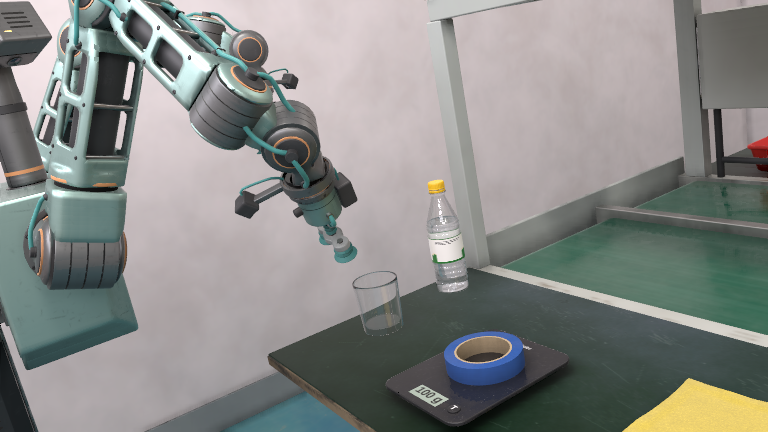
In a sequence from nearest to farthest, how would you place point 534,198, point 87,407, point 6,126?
point 6,126 < point 87,407 < point 534,198

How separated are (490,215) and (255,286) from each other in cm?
115.4

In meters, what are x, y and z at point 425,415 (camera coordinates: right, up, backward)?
(0.055, -0.266, -0.890)

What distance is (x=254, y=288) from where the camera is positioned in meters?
2.44

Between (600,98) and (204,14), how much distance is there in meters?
2.60

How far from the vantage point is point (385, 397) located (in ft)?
3.13

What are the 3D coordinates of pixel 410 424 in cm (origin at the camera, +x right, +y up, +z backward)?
(3.5, -27.4, -87.6)

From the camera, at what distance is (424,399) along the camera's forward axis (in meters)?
0.89

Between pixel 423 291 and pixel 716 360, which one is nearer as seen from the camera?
pixel 716 360

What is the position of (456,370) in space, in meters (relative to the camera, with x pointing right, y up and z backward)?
(0.100, -0.212, -0.917)

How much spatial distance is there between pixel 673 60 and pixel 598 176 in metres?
0.84

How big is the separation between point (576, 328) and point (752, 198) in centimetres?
73.4

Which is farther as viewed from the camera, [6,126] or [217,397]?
[217,397]

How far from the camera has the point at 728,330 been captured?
0.96 metres

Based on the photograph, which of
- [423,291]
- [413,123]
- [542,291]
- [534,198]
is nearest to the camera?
[542,291]

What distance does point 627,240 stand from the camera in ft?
4.59

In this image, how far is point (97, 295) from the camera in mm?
1041

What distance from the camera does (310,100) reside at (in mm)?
2482

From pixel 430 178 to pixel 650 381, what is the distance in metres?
2.00

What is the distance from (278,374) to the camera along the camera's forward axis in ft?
8.28

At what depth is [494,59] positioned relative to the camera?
2946 millimetres

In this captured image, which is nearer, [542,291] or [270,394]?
[542,291]

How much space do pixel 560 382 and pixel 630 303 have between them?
26.8 cm
